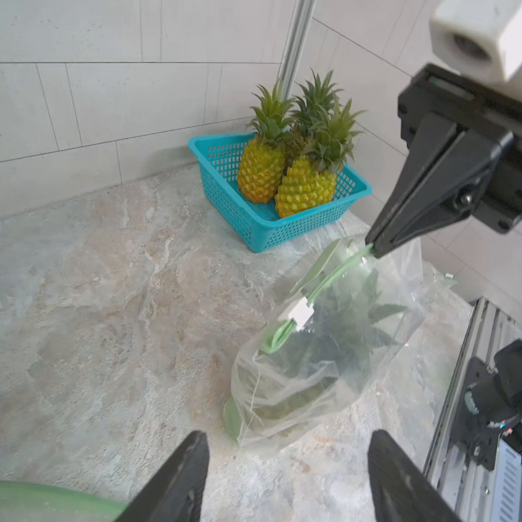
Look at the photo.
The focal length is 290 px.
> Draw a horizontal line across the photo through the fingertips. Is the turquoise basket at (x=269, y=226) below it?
no
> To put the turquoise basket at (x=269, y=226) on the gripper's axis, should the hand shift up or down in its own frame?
down
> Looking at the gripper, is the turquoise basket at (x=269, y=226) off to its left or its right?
left
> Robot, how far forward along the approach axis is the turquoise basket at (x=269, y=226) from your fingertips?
around 40 cm
